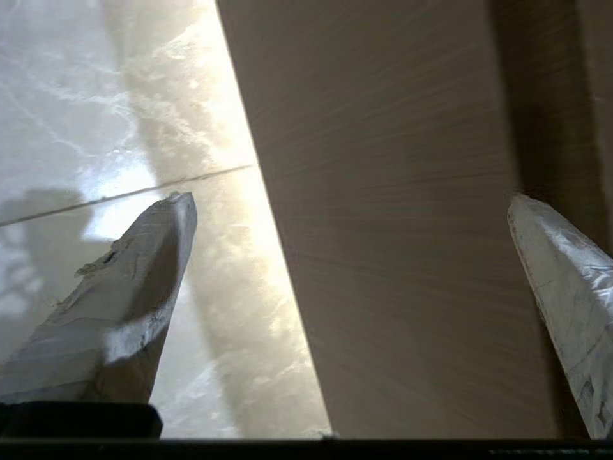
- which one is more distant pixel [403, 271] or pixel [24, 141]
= pixel [24, 141]
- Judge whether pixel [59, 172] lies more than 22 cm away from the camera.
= Yes
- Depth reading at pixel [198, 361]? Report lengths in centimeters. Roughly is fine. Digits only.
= 55
